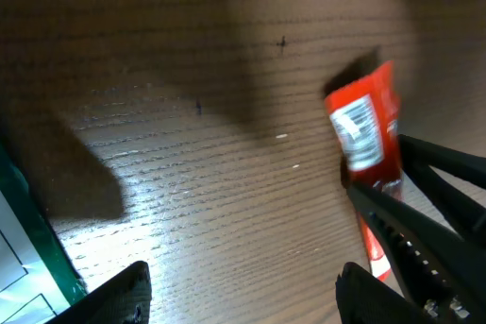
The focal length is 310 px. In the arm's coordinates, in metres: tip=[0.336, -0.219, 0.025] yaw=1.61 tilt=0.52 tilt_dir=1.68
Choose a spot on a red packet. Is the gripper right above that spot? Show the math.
Red packet: at (362, 104)
Spot straight below the gripper: (196, 223)
Error right in the image: about 0.070 m
Error up in the image: about 0.043 m
Image right, in the arm's axes = (cos(yaw), sin(yaw)) = (cos(1.61), sin(1.61)) = (-0.039, 0.999)
Image up, in the arm's axes = (-sin(yaw), cos(yaw)) = (-0.999, -0.039)
Move = error right * image right + error up * image up = 0.070 * (-0.039, 0.999) + 0.043 * (-0.999, -0.039) = (-0.046, 0.068) m
Goal = tip + move = (0.336, -0.219) + (-0.046, 0.068) = (0.290, -0.151) m
Length of the move = sqrt((-0.046)^2 + 0.068^2) = 0.082 m
Lined up (within 0.02 m)? 0.082 >= 0.02, so no
